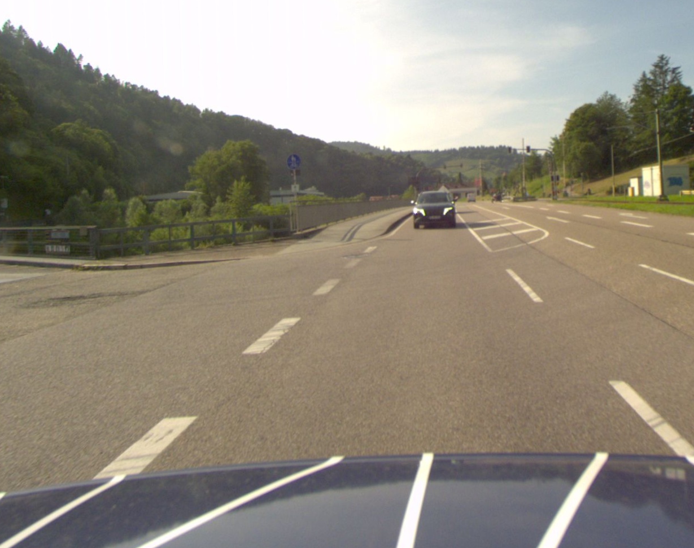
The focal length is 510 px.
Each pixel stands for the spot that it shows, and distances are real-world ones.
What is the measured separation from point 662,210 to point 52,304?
836 inches

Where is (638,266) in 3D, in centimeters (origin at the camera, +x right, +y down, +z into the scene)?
(503, -11, 814)

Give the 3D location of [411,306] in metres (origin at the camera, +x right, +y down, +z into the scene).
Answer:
(1.03, 0.45, 7.65)

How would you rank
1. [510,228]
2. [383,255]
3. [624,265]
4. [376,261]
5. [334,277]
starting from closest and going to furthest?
[624,265]
[334,277]
[376,261]
[383,255]
[510,228]

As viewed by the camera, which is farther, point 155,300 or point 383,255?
point 383,255

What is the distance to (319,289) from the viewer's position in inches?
386

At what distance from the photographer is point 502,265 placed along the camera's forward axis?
9.08 m

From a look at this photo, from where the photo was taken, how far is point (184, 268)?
14.7 meters

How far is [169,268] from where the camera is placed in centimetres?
1473

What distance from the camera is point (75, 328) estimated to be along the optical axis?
8224 mm

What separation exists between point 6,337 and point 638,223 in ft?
53.1

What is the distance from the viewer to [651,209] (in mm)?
21094

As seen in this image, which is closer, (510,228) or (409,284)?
(409,284)

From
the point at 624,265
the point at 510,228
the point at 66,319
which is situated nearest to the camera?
the point at 624,265

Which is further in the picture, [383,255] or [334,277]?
[383,255]

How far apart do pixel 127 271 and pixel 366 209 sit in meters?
23.3

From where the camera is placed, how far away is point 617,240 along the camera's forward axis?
11893 mm

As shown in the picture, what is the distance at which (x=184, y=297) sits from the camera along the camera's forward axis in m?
10.0

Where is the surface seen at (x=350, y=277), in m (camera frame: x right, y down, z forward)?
(0.20, 0.02, 10.78)

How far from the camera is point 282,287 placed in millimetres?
10286

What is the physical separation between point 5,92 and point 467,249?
8531 centimetres

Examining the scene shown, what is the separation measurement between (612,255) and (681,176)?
43.1m

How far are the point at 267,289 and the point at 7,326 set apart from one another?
12.6ft
